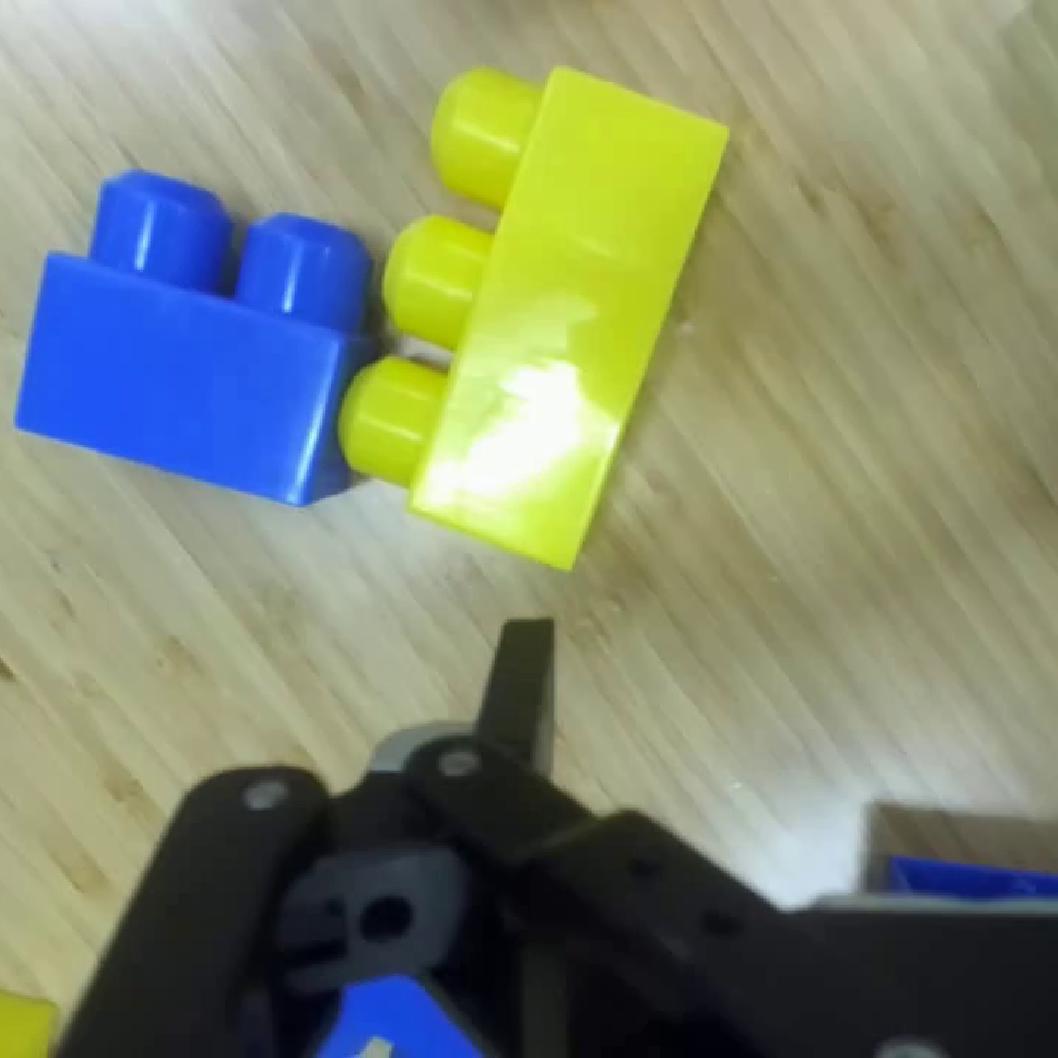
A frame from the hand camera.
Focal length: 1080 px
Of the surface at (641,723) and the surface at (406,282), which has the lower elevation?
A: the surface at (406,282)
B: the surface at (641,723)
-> B
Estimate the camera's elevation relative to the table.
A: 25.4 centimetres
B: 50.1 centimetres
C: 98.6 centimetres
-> A
